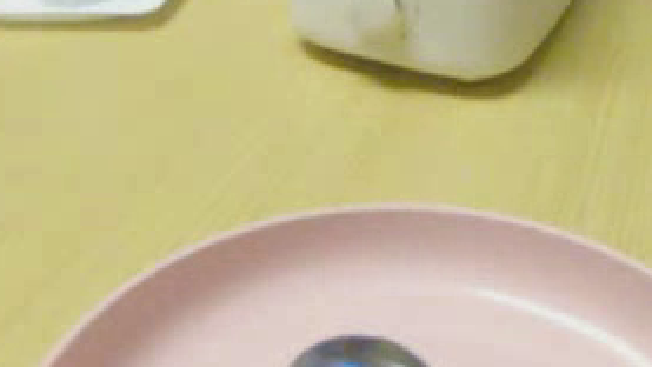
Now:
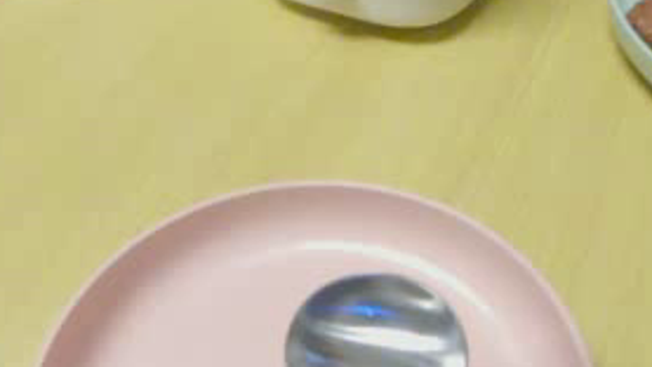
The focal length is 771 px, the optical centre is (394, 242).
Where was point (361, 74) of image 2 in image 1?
[410, 126]
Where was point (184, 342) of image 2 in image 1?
out of view
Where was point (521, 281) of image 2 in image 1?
out of view
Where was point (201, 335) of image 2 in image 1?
out of view
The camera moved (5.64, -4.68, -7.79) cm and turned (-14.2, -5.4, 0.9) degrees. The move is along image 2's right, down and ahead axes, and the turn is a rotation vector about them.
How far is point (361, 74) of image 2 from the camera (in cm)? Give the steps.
In image 1: (410, 126)
Lens distortion: too large to triangulate
Depth by eye ~ 40.4 cm
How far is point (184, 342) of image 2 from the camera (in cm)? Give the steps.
In image 1: out of view, so can't triangulate
Depth by eye ~ 30.0 cm
